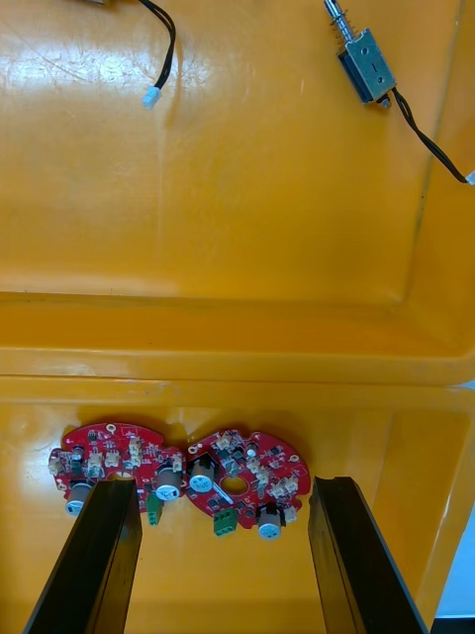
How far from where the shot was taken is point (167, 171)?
21.4 cm

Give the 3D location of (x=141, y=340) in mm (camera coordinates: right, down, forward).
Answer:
(-42, 16, 187)

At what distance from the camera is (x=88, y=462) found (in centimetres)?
25.7

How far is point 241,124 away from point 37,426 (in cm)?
23.1

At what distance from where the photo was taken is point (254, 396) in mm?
188

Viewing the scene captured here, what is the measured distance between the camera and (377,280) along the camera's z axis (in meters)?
0.240

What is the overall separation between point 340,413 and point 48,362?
0.191 m

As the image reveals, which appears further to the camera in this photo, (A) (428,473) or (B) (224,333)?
(A) (428,473)

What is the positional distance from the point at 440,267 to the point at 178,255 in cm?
14.8

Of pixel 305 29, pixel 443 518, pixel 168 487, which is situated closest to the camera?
pixel 305 29

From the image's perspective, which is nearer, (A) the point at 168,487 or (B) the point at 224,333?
(B) the point at 224,333

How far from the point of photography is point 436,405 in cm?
19.4

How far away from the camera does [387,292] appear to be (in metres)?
0.242

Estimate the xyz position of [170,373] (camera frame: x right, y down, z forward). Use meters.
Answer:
(-0.027, 0.031, 0.182)

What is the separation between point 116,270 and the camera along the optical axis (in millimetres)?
231

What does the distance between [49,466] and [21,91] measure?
0.738 feet

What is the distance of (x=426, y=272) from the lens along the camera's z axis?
0.745 feet

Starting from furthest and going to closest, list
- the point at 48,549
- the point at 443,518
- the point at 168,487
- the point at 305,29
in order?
1. the point at 48,549
2. the point at 168,487
3. the point at 443,518
4. the point at 305,29

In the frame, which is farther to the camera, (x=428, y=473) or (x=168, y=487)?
(x=168, y=487)

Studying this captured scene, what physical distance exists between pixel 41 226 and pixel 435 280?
22.6cm

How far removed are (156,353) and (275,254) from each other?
0.316ft

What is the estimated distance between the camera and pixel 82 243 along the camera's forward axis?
225mm

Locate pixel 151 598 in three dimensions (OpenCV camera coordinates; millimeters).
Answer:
(-64, 244, 322)
